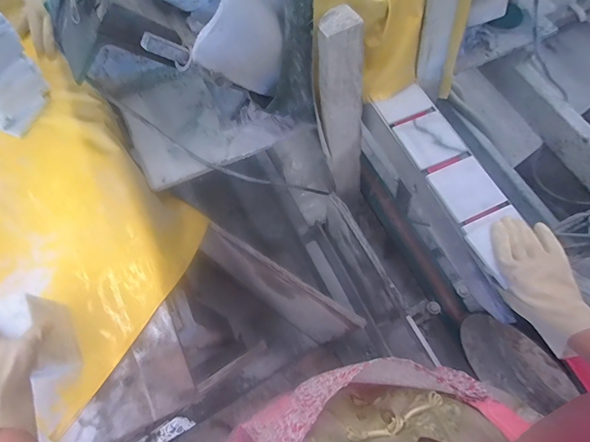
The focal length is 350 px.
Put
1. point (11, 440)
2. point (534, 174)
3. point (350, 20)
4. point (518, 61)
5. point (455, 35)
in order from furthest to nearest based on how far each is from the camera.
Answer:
point (534, 174), point (518, 61), point (455, 35), point (350, 20), point (11, 440)

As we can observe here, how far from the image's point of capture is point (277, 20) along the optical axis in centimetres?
52.3

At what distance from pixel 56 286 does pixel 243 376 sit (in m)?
0.847

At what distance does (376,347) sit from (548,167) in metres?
1.032

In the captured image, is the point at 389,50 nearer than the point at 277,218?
Yes

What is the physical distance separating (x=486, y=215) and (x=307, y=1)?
464mm

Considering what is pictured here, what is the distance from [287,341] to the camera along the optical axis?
1.248 meters

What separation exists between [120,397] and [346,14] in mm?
660

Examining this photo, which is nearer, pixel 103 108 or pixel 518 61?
pixel 103 108

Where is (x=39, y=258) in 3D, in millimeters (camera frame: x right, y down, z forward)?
(-427, 63, 540)

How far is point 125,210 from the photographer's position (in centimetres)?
58.4

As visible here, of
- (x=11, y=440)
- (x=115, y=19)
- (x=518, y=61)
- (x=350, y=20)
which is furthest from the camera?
(x=518, y=61)

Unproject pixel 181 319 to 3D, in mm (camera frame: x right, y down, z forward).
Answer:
(-185, 160, 549)

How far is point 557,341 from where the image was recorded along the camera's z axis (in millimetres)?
514

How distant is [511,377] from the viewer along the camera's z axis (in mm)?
811

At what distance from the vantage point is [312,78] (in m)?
0.624

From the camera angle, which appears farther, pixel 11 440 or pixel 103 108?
pixel 103 108

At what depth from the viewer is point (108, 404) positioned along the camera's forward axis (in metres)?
0.471

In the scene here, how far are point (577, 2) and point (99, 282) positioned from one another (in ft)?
7.398

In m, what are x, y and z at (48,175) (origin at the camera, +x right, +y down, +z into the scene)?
(-0.450, -0.083, 0.592)

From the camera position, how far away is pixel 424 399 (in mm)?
280

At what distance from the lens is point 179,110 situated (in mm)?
753

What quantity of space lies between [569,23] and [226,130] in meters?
1.835
